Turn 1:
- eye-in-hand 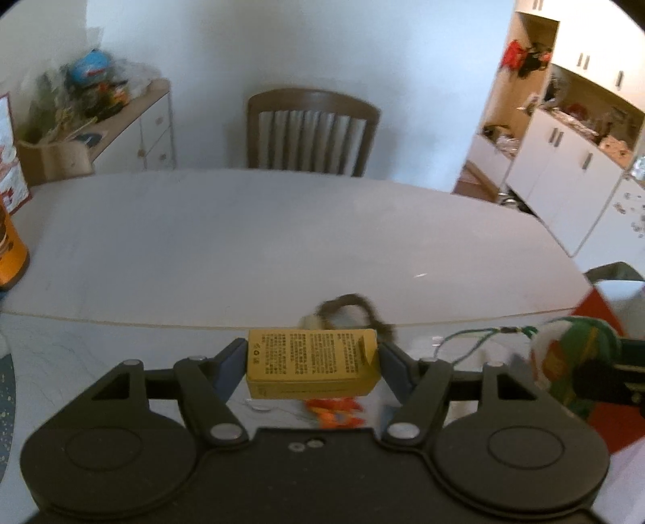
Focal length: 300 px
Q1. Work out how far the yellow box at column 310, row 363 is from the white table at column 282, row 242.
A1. 24.3 cm

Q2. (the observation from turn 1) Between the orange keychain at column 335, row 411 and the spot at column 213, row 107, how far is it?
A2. 108.6 cm

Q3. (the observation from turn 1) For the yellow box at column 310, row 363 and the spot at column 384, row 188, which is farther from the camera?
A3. the spot at column 384, row 188

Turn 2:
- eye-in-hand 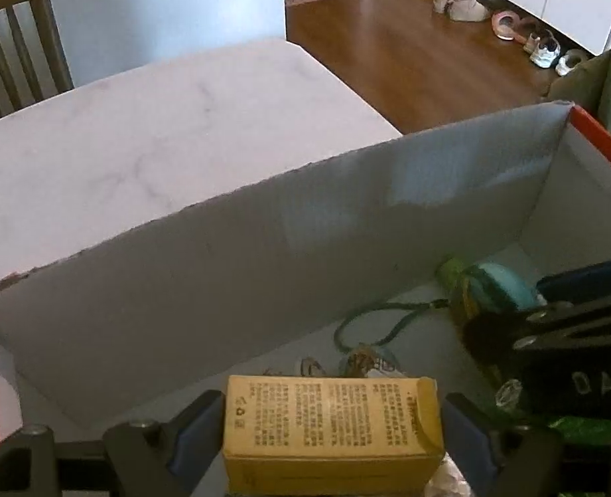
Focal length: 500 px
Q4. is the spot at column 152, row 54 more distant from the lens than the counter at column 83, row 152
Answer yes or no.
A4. yes

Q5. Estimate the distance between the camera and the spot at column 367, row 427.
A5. 14.3 cm

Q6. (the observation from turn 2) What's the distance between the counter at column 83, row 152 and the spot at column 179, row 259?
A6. 23.7 cm

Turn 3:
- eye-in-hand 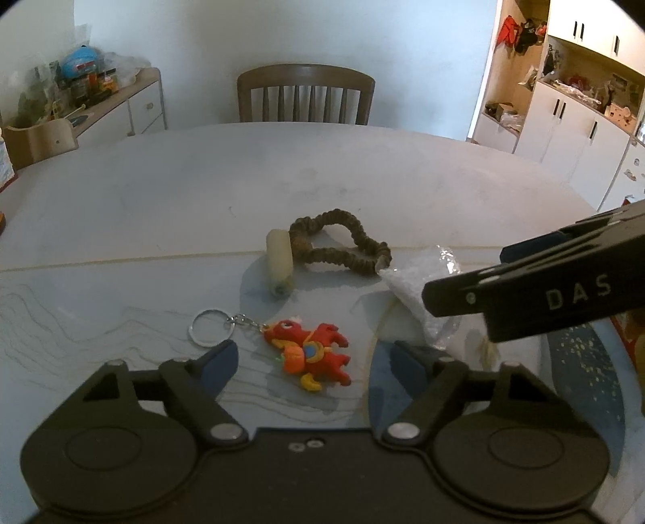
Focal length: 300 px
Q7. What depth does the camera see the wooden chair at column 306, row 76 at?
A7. 81.5 cm

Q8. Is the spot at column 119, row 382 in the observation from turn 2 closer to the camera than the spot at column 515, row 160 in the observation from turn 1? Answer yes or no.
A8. yes

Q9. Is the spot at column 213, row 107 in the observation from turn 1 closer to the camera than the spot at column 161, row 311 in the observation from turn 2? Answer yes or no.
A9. no

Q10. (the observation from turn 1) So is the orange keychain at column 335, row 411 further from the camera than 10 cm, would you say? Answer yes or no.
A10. yes

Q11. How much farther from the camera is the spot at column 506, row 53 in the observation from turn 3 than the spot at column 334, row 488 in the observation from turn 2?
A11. 169.8 cm

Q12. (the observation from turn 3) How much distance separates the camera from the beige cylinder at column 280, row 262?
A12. 19.2 cm

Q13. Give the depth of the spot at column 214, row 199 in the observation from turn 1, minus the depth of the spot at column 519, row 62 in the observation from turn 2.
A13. -145.5 cm

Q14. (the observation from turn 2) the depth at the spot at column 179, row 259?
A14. 18.1 cm

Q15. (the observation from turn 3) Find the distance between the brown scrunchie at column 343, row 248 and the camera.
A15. 23.5 cm

